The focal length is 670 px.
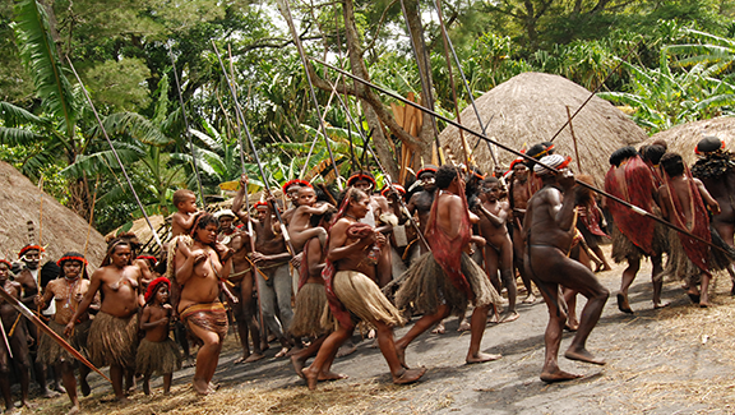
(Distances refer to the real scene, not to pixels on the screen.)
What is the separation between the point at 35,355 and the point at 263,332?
2.63 meters

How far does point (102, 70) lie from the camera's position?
55.1 feet

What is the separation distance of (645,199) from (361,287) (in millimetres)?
2996

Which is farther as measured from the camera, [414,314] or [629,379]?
[414,314]

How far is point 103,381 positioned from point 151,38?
15.0 m

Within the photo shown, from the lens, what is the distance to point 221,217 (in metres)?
7.84

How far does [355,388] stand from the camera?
16.5 ft

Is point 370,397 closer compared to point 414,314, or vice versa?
point 370,397

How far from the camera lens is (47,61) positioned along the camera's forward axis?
11.5m

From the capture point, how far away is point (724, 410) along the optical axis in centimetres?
331

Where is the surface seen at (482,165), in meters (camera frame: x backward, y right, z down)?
(-12.09, 2.08, -0.76)

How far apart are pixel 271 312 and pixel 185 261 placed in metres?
2.09

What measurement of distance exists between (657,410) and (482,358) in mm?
1839

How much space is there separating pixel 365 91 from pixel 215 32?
45.3 ft

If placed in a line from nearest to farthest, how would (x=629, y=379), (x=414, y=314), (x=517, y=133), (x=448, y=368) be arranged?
(x=629, y=379), (x=448, y=368), (x=414, y=314), (x=517, y=133)

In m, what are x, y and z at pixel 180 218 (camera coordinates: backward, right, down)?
(-6.32, -1.75, 0.11)

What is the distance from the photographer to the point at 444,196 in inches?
202

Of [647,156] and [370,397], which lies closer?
[370,397]

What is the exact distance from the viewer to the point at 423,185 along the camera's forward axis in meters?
7.24

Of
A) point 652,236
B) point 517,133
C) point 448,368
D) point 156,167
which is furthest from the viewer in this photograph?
point 156,167

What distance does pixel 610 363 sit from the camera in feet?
14.7

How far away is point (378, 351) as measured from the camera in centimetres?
650

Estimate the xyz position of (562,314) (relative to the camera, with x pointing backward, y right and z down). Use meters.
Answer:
(-4.47, 1.30, 0.72)
